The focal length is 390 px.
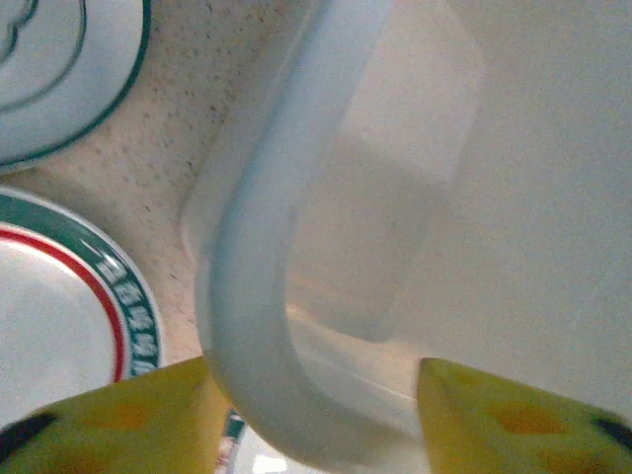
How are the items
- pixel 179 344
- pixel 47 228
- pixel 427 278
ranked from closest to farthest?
pixel 47 228 → pixel 179 344 → pixel 427 278

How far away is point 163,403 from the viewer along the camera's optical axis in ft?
0.222

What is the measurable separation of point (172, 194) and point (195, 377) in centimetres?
17.1

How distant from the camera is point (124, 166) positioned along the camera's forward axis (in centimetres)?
21.5

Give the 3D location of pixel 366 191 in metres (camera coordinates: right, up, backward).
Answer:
(0.038, 0.034, -0.290)

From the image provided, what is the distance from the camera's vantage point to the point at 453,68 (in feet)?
1.028

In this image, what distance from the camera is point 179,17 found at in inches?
8.79

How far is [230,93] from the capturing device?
0.241 metres

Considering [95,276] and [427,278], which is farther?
[427,278]

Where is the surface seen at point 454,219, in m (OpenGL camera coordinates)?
(0.118, 0.014, -0.327)

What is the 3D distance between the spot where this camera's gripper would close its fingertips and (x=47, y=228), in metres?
0.168

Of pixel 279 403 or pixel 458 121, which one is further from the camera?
pixel 458 121

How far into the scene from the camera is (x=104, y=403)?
68mm

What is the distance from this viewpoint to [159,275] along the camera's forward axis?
228 mm

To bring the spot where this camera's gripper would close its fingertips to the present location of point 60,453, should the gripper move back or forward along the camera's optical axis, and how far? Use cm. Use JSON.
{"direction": "back", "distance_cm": 3.6}

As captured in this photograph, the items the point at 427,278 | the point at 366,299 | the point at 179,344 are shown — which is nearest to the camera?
the point at 179,344

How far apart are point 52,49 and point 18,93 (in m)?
0.028

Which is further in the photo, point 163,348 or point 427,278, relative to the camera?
point 427,278

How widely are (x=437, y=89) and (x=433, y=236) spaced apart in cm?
12.0

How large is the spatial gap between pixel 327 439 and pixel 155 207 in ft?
0.592

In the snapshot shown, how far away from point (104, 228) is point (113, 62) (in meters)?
0.091

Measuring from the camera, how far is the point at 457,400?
0.068 m

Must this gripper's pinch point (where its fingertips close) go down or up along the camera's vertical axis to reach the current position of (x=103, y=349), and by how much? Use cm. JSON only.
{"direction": "down", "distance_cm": 2.9}

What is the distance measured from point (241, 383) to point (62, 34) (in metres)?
0.214

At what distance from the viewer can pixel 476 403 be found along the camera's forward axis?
67mm

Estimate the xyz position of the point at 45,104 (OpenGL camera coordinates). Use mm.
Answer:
(-138, 68, -194)

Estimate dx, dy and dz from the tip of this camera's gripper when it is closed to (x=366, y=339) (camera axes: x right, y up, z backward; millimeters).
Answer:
(39, -47, -209)
